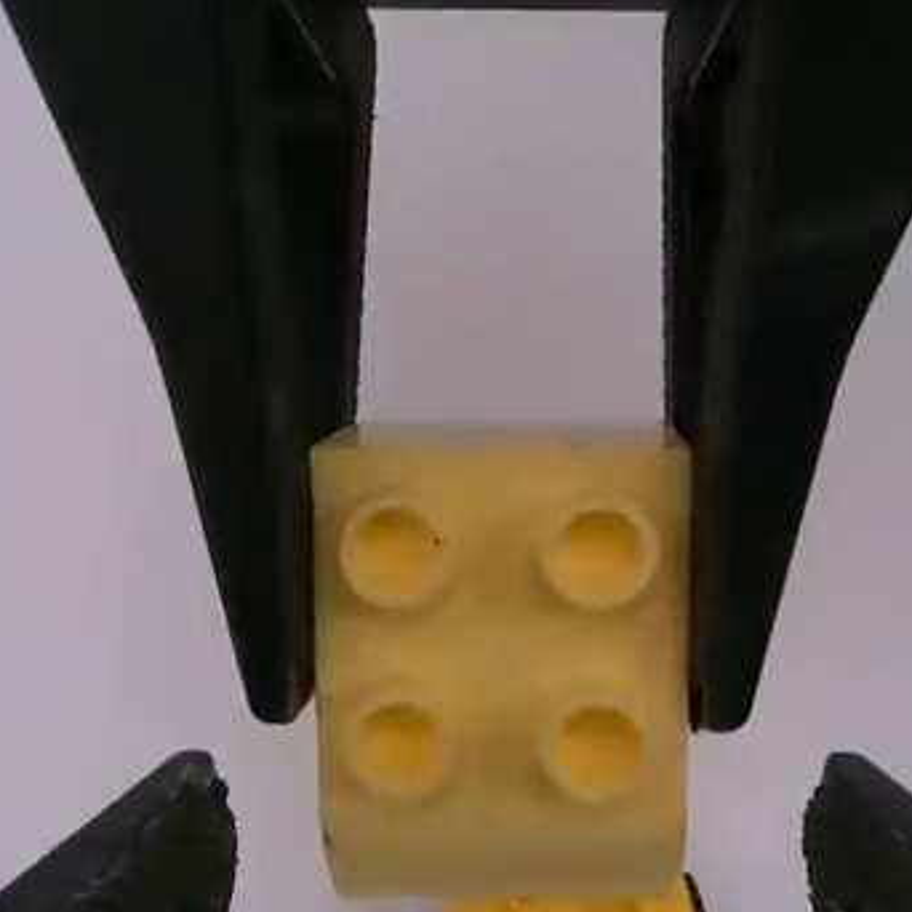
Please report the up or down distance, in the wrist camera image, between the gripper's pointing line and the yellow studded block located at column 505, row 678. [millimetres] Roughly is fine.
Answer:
up 17 mm
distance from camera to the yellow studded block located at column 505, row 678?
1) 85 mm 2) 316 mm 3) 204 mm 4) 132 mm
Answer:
1
